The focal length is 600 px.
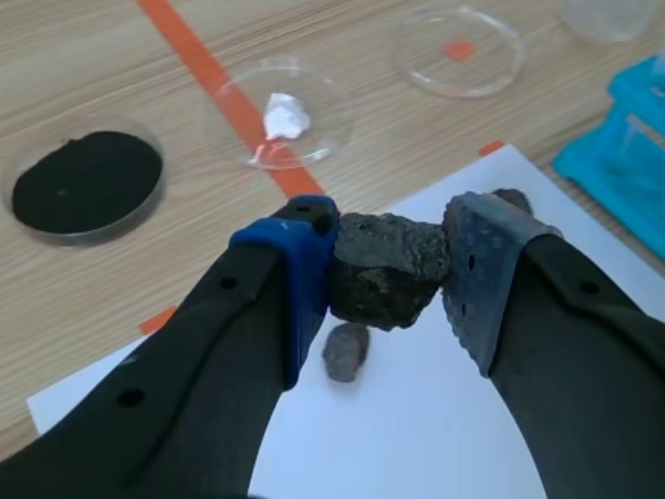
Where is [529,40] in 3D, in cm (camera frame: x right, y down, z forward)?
(14.3, -15.1, 42.7)

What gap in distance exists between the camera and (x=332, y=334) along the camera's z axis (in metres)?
0.274

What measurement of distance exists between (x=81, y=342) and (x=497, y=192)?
224mm

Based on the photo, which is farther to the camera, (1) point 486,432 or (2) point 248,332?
(1) point 486,432

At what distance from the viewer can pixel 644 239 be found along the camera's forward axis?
32.2 centimetres

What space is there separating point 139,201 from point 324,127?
120 mm

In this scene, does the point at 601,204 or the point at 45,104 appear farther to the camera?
the point at 45,104

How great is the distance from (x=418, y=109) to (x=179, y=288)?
0.188 m

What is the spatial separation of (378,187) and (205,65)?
0.504 ft

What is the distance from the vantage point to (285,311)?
11.9 centimetres

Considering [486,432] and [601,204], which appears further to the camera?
[601,204]

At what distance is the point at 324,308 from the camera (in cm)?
14.1

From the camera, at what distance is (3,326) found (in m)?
0.291

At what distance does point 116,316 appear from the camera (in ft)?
0.971

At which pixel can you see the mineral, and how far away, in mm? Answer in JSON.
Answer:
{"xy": [381, 259], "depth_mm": 135}

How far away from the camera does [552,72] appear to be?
15.99 inches

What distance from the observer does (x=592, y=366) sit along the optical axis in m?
0.094

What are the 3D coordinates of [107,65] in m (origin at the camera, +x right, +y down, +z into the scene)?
(-0.151, -0.124, 0.399)
